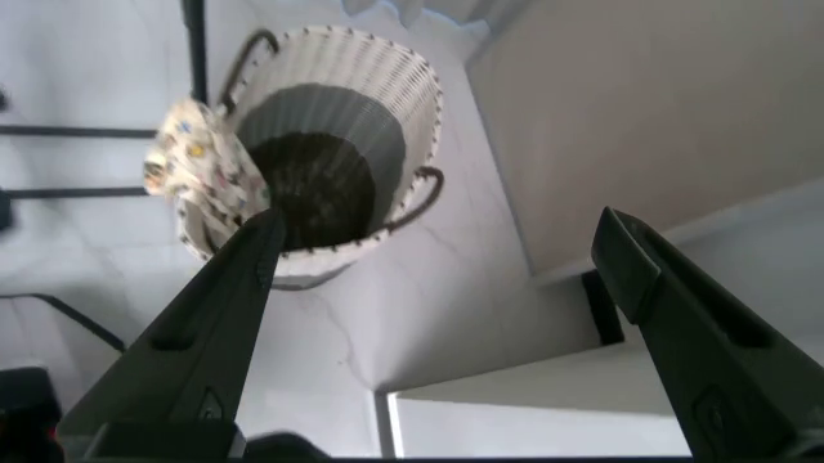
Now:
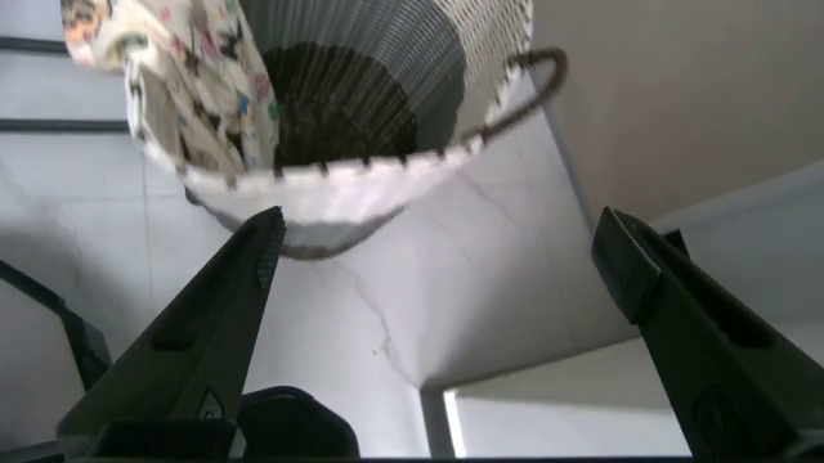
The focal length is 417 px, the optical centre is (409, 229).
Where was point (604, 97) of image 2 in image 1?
[540, 159]
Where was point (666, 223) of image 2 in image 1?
[583, 265]
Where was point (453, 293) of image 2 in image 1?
[406, 318]
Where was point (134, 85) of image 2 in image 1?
[180, 211]
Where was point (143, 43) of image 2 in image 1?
[187, 188]
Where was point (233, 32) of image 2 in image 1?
[236, 172]
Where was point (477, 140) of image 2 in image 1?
[385, 231]
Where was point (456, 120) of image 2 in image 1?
[394, 198]
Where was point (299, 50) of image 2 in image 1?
[288, 136]
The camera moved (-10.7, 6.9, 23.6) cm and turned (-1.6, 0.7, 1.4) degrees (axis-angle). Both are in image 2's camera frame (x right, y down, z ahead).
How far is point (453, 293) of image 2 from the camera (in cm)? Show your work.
In image 1: (406, 318)
Lens distortion: small
Corrected for the turn = (406, 318) rotated by (1.6, -0.7, -1.4) degrees = (403, 306)
Parallax in x = 403 − 453 = -50 px
Pixels from centre = 403 − 409 = -6 px
Depth = (focal length × move right − pixels from centre × move ahead) / parallax = (417 × (-10.7) − (-6) × 23.6) / (-50) = (-4461.9 − (-141.6)) / (-50) = -4320.3 / (-50) = 86.4 cm
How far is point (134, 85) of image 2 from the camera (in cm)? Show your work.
In image 1: (180, 211)
Lens distortion: small
Corrected for the turn = (180, 211) rotated by (1.6, -0.7, -1.4) degrees = (172, 205)
Parallax in y = 205 − 85 = 120 px
Pixels from centre = 205 − 229 = -24 px
Depth = (focal length × move down − pixels from centre × move ahead) / parallax = (417 × 6.9 − (-24) × 23.6) / 120 = (2877.3 − (-566.4)) / 120 = 3443.7 / 120 = 28.7 cm
